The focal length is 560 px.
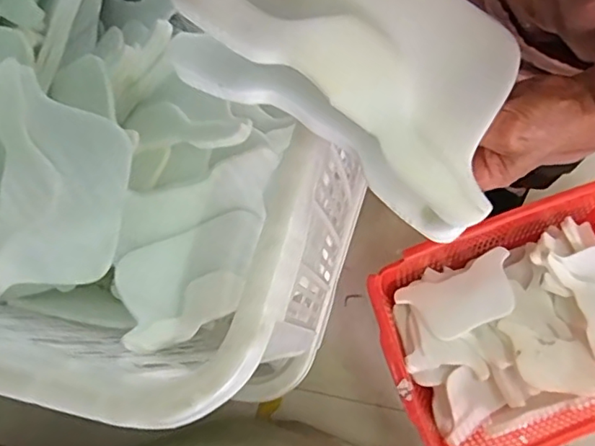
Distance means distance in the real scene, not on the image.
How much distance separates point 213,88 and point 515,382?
844 mm

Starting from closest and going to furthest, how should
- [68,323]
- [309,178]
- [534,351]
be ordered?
[309,178]
[68,323]
[534,351]

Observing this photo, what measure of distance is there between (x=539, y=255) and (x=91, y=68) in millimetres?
817

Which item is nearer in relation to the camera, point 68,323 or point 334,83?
point 334,83

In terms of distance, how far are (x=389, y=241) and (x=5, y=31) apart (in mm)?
789

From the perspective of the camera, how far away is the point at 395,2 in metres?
0.387

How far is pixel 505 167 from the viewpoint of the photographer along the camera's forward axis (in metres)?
0.386

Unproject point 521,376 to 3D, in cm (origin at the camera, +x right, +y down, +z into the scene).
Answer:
(42.1, 29.1, 99.7)

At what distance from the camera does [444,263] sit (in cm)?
115.8

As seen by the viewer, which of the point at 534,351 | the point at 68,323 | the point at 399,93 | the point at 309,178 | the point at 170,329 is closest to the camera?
the point at 399,93

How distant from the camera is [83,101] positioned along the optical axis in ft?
2.554

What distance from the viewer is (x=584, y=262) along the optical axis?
3.455 feet

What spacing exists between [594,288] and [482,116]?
83.8 cm

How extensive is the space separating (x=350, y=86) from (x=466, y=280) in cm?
81.9

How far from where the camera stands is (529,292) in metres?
1.100

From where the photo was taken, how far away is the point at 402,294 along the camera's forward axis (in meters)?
1.108

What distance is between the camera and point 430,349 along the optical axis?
102.9 centimetres

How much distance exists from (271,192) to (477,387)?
23.75 inches

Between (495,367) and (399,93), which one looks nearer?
(399,93)

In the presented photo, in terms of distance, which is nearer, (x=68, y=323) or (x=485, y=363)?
(x=68, y=323)

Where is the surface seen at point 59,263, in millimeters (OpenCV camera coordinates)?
(-254, 45, 692)

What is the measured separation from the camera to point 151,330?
650 mm

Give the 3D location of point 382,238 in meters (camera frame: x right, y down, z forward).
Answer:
(0.197, 0.035, 1.265)
